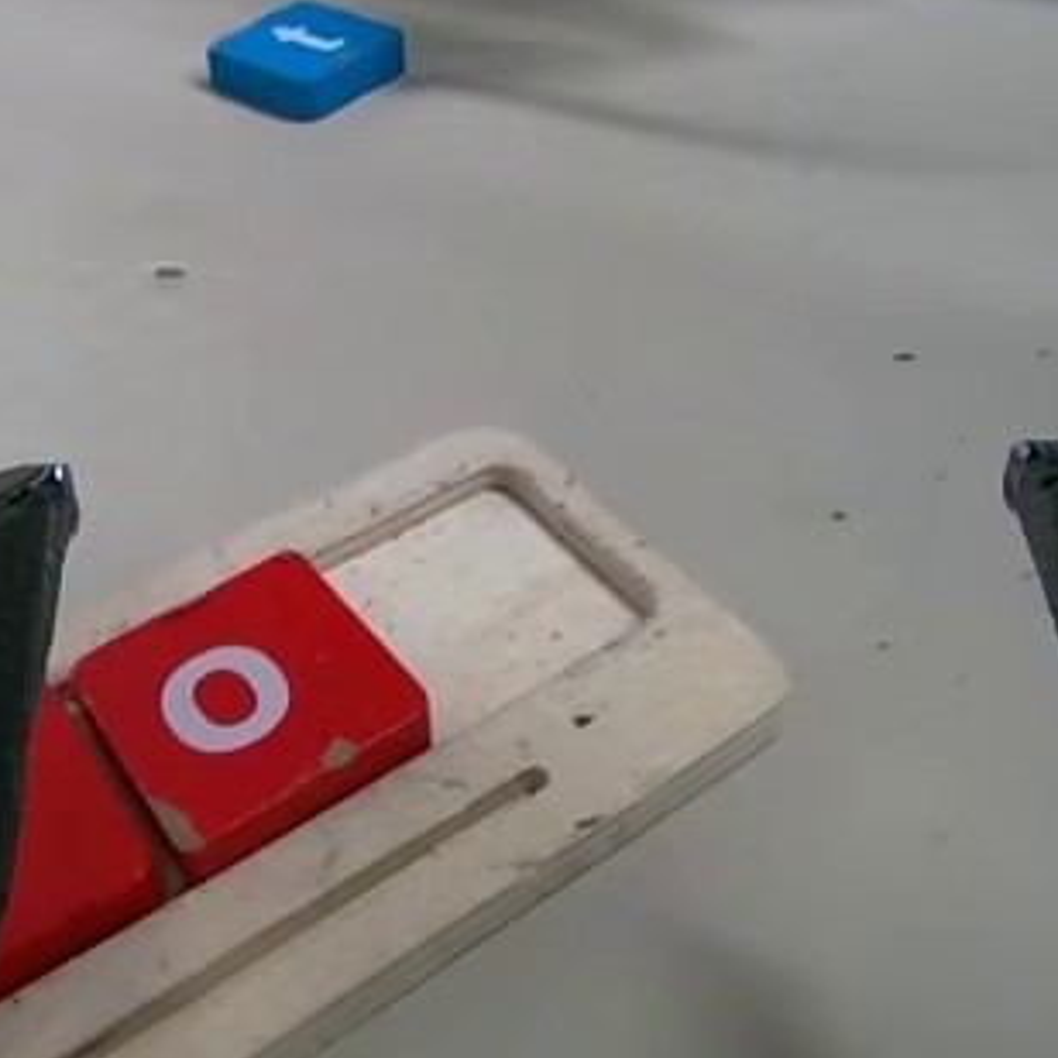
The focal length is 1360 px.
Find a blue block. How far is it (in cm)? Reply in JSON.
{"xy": [307, 56], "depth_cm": 27.8}
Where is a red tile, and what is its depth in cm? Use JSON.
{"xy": [255, 702], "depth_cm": 15.2}
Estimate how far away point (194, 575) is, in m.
0.17
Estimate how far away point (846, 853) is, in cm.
14.7
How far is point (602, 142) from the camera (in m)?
0.27
